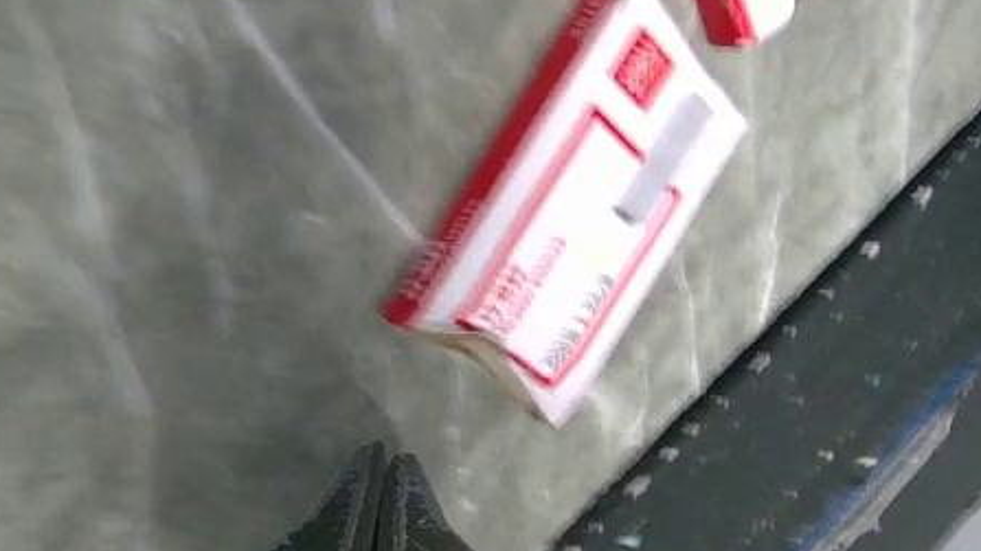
Find the distance between the small box located at column 545, row 255 and the camera. -> 0.143 metres
Guess the length of the small box located at column 545, row 255. -> 0.064 metres
